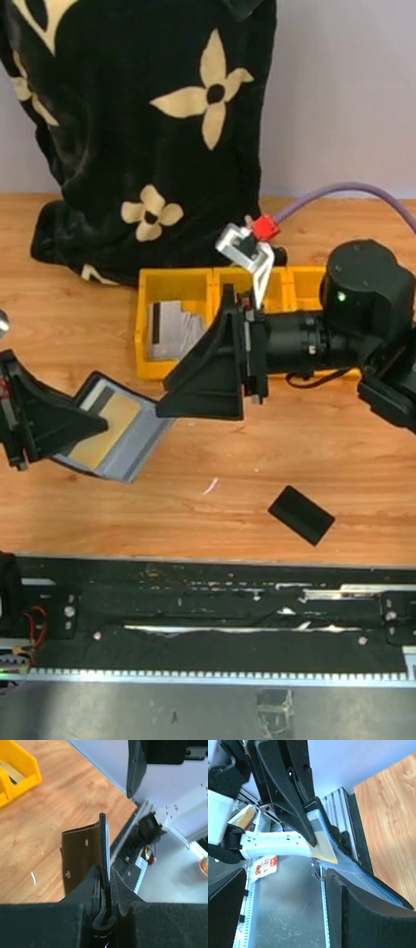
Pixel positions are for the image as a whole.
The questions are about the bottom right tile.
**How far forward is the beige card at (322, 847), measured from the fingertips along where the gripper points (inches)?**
2.4 inches.

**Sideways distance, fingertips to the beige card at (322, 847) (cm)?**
Close to 3.7 centimetres right.

